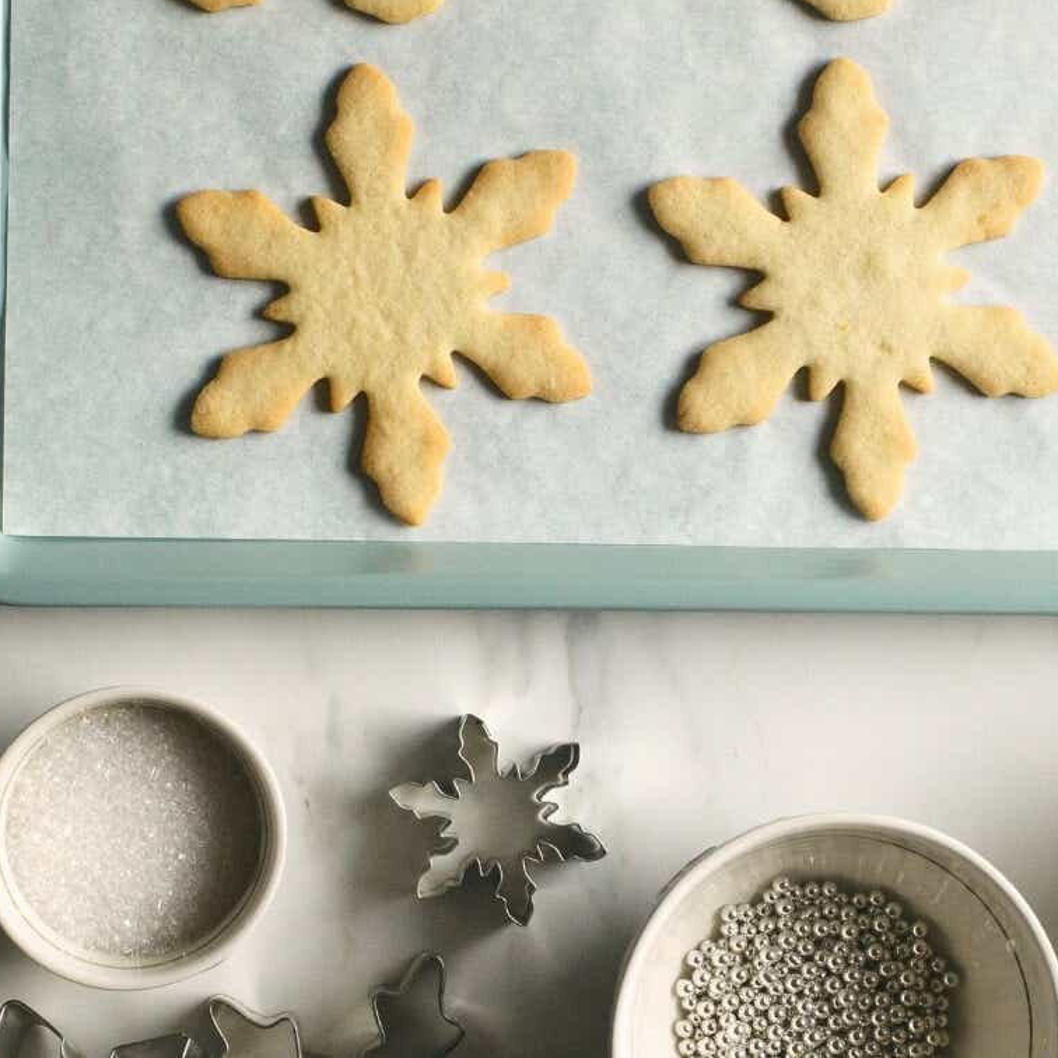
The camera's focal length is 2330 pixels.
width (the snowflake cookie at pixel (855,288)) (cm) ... 10.1
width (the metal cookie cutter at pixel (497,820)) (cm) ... 4.8
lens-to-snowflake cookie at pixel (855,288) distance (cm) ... 54.2
